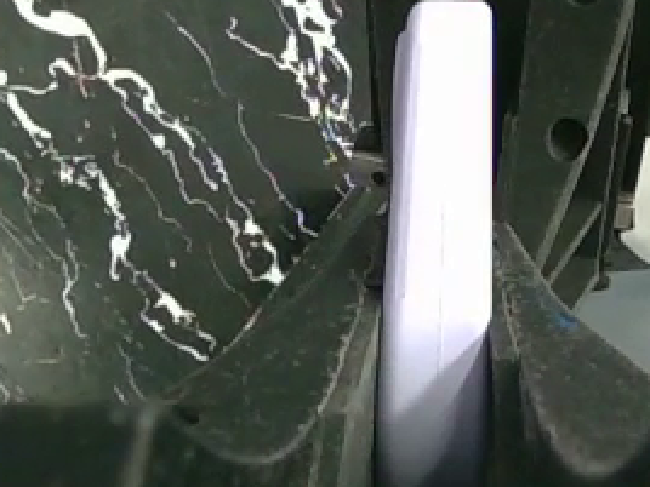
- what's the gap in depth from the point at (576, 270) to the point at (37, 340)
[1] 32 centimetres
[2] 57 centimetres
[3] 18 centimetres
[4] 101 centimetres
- 3
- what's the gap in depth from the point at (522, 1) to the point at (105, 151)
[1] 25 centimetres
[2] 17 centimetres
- 1
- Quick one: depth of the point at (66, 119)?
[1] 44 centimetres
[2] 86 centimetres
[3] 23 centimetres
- 1
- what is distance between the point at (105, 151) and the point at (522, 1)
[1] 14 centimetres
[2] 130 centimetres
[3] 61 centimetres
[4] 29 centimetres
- 4
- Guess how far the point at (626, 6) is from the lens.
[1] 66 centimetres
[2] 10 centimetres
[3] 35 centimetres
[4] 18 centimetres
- 4
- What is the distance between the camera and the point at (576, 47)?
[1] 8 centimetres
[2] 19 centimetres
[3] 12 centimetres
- 2
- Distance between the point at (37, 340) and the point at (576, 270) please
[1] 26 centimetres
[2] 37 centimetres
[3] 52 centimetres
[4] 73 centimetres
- 1
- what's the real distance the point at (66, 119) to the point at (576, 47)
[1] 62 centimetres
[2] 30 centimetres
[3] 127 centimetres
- 2
